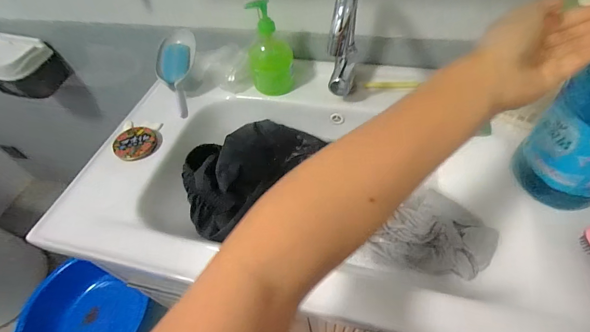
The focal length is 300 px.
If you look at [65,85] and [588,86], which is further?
[65,85]

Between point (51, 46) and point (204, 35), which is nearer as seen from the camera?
point (204, 35)

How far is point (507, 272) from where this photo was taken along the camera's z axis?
0.39m

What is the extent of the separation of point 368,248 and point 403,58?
35.9 cm

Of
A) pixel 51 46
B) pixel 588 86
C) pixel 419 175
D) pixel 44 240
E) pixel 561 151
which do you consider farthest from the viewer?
pixel 51 46

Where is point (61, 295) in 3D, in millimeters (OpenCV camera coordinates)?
(-653, 362, 827)

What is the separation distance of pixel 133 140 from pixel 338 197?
452 mm

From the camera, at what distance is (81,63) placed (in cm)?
83.8

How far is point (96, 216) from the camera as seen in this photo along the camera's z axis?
0.50 m

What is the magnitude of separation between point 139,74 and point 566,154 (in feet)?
3.76

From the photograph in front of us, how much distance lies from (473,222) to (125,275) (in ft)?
1.98

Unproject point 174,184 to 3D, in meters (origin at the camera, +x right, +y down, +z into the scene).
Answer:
(-0.214, 0.033, 0.526)

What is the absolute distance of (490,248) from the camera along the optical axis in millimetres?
416

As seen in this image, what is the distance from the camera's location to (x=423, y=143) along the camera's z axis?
21.8cm

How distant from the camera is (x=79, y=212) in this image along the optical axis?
1.569 feet

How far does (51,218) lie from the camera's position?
45.2 centimetres

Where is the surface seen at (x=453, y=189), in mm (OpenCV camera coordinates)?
(277, 40, 518)

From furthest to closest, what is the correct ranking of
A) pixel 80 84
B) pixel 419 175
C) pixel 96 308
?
pixel 96 308
pixel 80 84
pixel 419 175

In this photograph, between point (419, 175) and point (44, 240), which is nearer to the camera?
point (419, 175)

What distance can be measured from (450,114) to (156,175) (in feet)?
1.48

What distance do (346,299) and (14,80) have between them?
93.9 cm

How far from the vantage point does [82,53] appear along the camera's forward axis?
84.3cm

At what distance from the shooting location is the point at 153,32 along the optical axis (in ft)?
2.00
